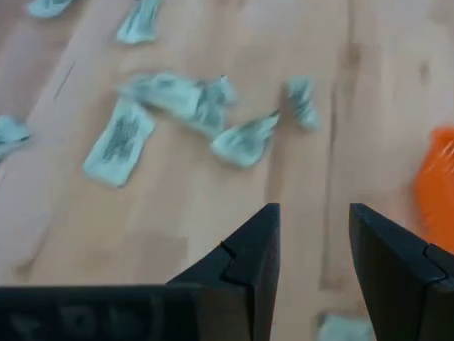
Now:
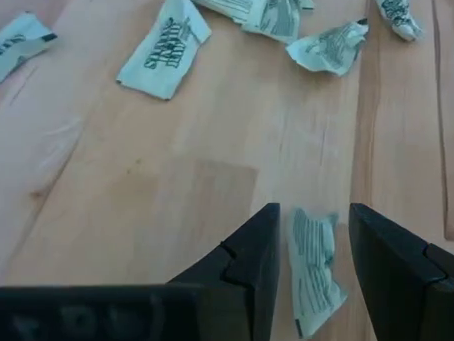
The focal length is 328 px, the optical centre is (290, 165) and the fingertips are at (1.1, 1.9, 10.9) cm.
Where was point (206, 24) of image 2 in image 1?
[150, 119]
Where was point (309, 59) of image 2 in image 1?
[231, 149]
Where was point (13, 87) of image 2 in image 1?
out of view
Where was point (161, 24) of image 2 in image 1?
[114, 124]
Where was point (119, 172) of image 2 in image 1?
[84, 249]
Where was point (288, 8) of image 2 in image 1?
[215, 107]
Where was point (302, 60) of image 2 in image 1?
[225, 150]
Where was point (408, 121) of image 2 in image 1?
[303, 197]
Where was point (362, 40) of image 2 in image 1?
[270, 134]
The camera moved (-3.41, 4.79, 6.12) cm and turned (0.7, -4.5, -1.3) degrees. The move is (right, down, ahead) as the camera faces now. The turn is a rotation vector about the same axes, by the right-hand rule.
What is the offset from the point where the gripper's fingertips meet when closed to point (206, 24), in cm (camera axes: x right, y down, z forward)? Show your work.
In image 1: (150, 119)
Lens distortion: small
With the camera's turn undone = (150, 119) rotated by (-0.7, 4.5, 1.3) degrees = (181, 122)
Parallax in y = 122 − 24 = 98 px
Pixels from centre = 122 − 165 = -43 px
Depth = (focal length × move down − pixels from centre × move ahead) ÷ parallax = (328 × 4.79 − (-43) × 6.12) ÷ 98 = (1571.12 − (-263.16)) ÷ 98 = 1834.28 ÷ 98 = 18.7 cm
Right of the camera = (x − centre x) × depth ÷ focal length = (206 − 290) × 18.7 ÷ 328 = -4.8 cm
Down from the camera = (y − centre y) × depth ÷ focal length = (24 − 165) × 18.7 ÷ 328 = -8.0 cm
From the fingertips = (right, down, depth) − fingertips = (-4.8, -8.0, 18.7) − (1.1, 1.9, 10.9) = (-5.9, -9.9, 7.8) cm
Between the fingers? no
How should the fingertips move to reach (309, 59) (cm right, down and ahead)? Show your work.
In image 1: (231, 149)
Lens distortion: small
With the camera's turn undone = (231, 149) rotated by (-0.7, 4.5, 1.3) degrees = (258, 152)
Parallax in y = 152 − 59 = 93 px
Pixels from centre = 152 − 165 = -13 px
Depth = (focal length × move down − pixels from centre × move ahead) ÷ parallax = (328 × 4.79 − (-13) × 6.12) ÷ 93 = (1571.12 − (-79.56)) ÷ 93 = 1650.68 ÷ 93 = 17.7 cm
Right of the camera = (x − centre x) × depth ÷ focal length = (309 − 290) × 17.7 ÷ 328 = 1.0 cm
Down from the camera = (y − centre y) × depth ÷ focal length = (59 − 165) × 17.7 ÷ 328 = -5.7 cm
From the fingertips = (right, down, depth) − fingertips = (1.0, -5.7, 17.7) − (1.1, 1.9, 10.9) = (-0.1, -7.6, 6.8) cm
Between the fingers? no
